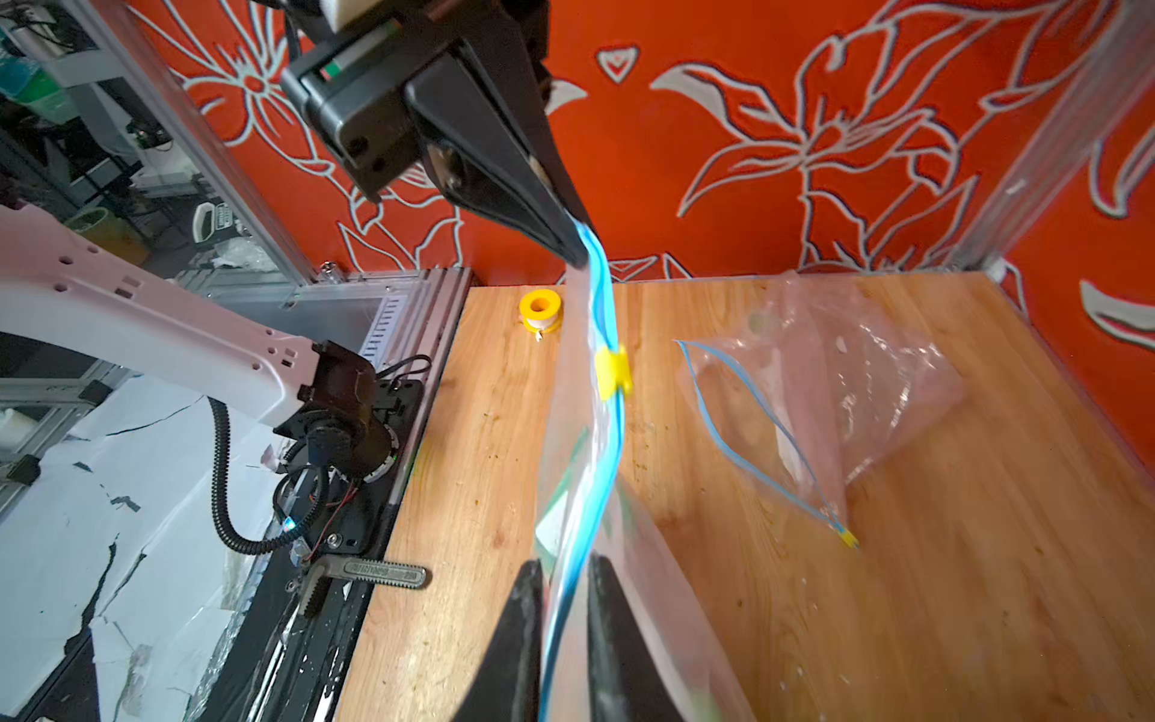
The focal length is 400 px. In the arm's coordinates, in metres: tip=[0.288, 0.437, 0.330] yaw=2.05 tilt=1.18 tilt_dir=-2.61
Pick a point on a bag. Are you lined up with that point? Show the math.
Bag: at (591, 517)
Spot straight below the gripper: (568, 582)
Gap right in the picture ~ 0.007 m
Gap up in the picture ~ 0.007 m
Picture right, in the arm's axes = (cos(yaw), sin(yaw)) = (cos(2.05), sin(2.05)) = (-0.461, 0.887)
Picture up, in the arm's axes = (-sin(yaw), cos(yaw)) = (-0.887, -0.461)
Move = gap right * picture right + gap up * picture up = 0.007 * (-0.461, 0.887) + 0.007 * (-0.887, -0.461) = (-0.009, 0.003) m
New position = tip + move = (0.288, 0.437) + (-0.009, 0.003) = (0.279, 0.440) m
Length of the move = sqrt((-0.009)**2 + 0.003**2) = 0.009 m
Lined up (within 0.02 m)? 0.009 < 0.02, so yes
